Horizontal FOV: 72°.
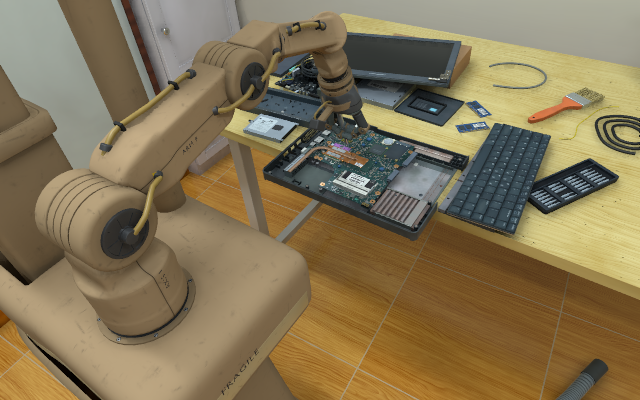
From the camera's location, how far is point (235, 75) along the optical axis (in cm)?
50.7

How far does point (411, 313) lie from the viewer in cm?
149.9

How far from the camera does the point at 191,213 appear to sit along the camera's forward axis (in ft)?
2.193

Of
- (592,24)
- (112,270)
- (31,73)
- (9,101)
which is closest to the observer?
(112,270)

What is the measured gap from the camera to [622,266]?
0.686 metres

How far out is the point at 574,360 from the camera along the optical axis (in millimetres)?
1342

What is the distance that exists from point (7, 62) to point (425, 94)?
123.2 centimetres

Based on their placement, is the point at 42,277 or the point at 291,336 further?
the point at 291,336

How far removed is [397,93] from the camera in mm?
1081

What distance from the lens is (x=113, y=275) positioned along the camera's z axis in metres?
0.454

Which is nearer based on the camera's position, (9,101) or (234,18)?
(9,101)

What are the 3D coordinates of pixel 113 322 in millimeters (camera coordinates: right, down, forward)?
(-231, 137, 496)

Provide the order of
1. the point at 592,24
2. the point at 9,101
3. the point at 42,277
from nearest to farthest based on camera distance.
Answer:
the point at 9,101 < the point at 42,277 < the point at 592,24

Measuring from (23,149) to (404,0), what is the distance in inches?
51.24

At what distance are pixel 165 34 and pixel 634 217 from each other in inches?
61.09

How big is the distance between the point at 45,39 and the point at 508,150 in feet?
4.621

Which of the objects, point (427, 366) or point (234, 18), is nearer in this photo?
point (427, 366)

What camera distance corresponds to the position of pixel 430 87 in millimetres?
1114

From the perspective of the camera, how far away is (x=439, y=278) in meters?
1.594

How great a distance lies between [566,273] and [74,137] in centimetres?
182.1

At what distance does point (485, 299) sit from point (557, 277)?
0.925 feet

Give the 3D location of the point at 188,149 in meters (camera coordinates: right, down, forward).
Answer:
(-0.147, -0.056, 0.495)

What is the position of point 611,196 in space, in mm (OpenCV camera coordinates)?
(524, -6, 796)
